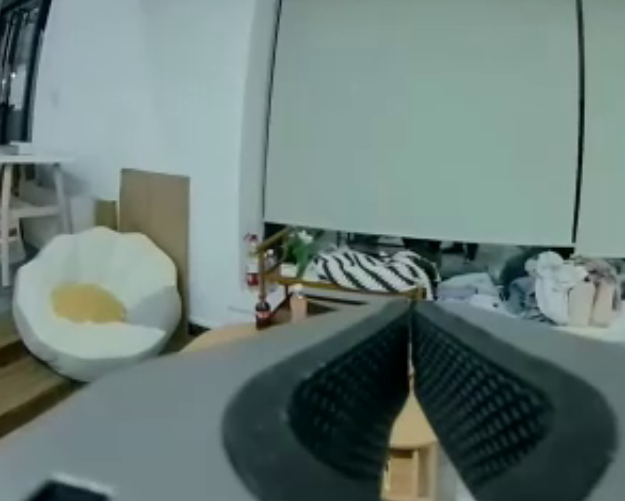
Hey, which is nearer the camera, the point at [216, 3] or the point at [126, 52]? Format: JSON
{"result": "point at [216, 3]"}

is the camera less than 3 m away from the point at [423, 250]
Format: JSON
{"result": true}

Could you estimate how far the point at [331, 201] is from the camera, in meters? Format: JSON
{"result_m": 1.79}

What depth does the camera see the point at [587, 30] at, in meters? Format: JSON
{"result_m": 0.97}

Please tell me the depth of the point at [314, 227] as seen from the camera. Answer in meters. Format: JSON
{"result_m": 1.88}

Distance between the point at [126, 52] and the point at [216, 3] please
Answer in meters. Format: JSON
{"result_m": 0.80}

For this image, determine the depth of the point at [508, 86]. Answer in meters. Format: JSON
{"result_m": 1.24}

I'm wondering how far the point at [423, 250] is from the point at [314, 227]. Answer in meters. Format: JSON
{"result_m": 0.66}

